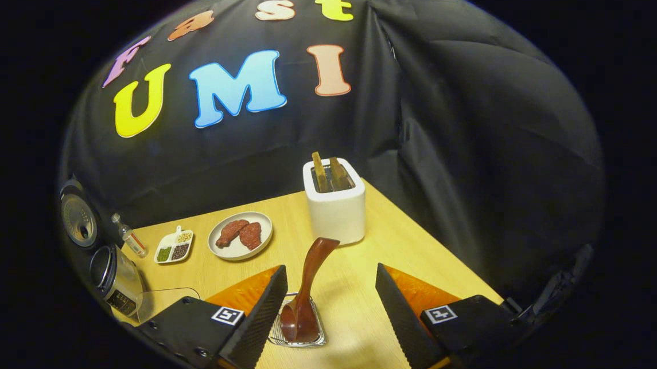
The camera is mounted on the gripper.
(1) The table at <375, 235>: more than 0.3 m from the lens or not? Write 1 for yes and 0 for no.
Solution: 1
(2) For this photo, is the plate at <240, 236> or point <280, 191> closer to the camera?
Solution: The plate at <240, 236>.
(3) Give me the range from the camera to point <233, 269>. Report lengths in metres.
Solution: Approximately 0.355 m.
